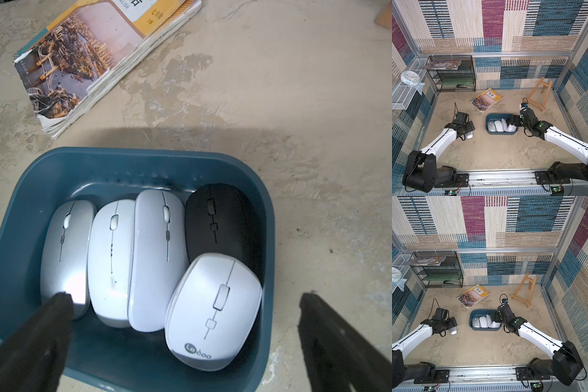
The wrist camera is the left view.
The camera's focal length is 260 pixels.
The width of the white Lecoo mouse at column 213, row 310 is 58 mm.
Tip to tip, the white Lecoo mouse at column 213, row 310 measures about 87 mm.
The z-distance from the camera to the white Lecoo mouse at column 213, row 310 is 181 mm.
